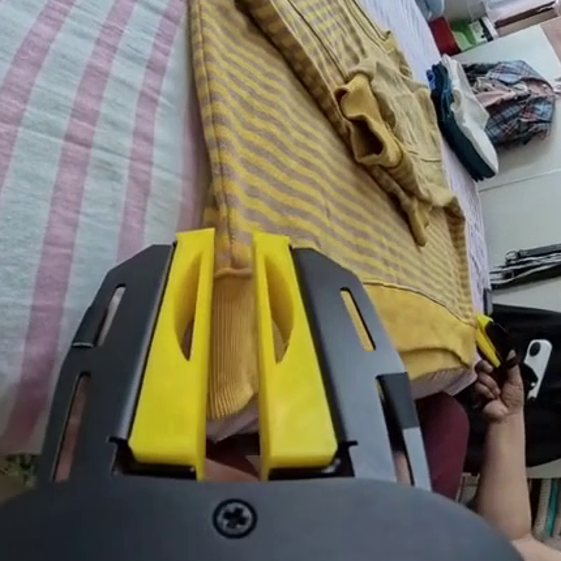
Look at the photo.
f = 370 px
Camera-to-point at 274,15 range (inches)? Answer in JSON.
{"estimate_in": 10.7}
Tell me the distance from the camera to the point at 287,372. In inches, please. Answer in JSON.
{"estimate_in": 3.2}
The point at 162,379 vs the point at 15,429, which is nearer the lens? Answer in JSON.
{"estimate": "point at 162,379"}
Depth-wise, the point at 388,283 or the point at 455,346: which comes first? Answer in JSON.
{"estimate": "point at 388,283"}
Let me know whether the point at 428,282 is farther from the camera than 9 in. Answer in JSON.
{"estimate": true}
Find the real distance, not the image one, between the point at 455,346 and the point at 162,379. In inches, please. Answer in JSON.
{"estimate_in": 24.0}
